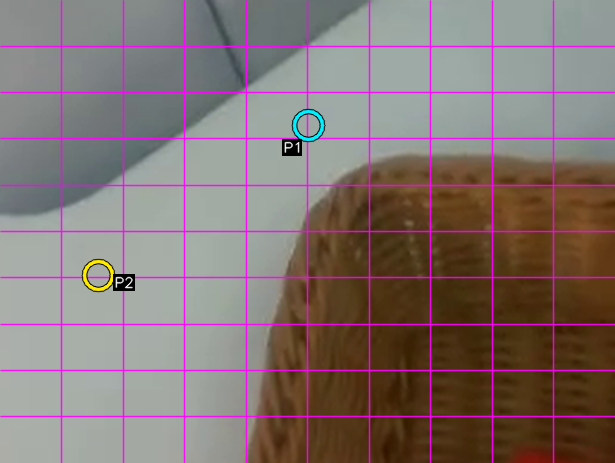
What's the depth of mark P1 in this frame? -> It's about 22.0 in away.
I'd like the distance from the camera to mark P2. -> 21.5 in.
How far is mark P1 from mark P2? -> About 3.8 in, straight-line.
